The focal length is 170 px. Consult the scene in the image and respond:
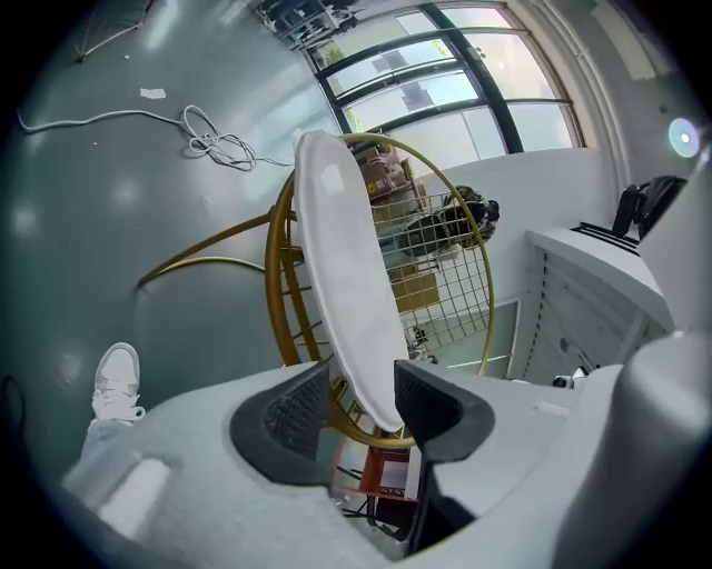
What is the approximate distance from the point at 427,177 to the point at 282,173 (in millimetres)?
2021

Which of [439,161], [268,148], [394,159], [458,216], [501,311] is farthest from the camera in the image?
[501,311]

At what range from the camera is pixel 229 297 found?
17.26 inches

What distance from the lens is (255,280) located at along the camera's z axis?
538 mm

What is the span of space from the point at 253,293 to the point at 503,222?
2983 mm

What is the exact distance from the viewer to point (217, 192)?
0.44 meters

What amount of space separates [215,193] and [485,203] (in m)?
1.87

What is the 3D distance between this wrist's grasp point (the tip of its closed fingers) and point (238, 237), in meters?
0.62

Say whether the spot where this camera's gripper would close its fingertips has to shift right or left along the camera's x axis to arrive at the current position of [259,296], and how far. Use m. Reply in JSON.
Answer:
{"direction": "left", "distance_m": 0.352}

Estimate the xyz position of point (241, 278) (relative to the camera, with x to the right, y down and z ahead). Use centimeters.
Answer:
(-38.3, -1.2, 49.1)

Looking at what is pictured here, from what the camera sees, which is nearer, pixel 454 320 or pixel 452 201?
pixel 452 201

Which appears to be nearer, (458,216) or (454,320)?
(458,216)

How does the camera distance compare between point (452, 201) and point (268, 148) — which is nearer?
point (268, 148)

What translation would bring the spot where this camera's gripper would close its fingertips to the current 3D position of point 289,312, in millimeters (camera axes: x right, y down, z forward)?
(-282, 71, 530)

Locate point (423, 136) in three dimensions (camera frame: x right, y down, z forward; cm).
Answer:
(97.3, -219.0, 195.6)

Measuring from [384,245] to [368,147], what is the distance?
4.802 ft

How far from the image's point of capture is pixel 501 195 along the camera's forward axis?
5.877ft

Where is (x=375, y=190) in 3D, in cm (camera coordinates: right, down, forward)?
(17.8, -94.6, 160.6)

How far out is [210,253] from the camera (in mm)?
404

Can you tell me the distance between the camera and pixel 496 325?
2.62 m

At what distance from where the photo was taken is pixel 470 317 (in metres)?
2.67

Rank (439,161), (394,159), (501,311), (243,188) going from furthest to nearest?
1. (501,311)
2. (439,161)
3. (394,159)
4. (243,188)

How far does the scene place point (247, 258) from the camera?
524 millimetres

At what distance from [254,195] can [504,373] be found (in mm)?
5349

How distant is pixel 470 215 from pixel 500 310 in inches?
124.12

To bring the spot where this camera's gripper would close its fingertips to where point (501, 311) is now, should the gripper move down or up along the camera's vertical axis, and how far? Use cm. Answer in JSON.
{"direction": "down", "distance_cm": 48.8}

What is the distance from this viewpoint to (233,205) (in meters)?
0.50
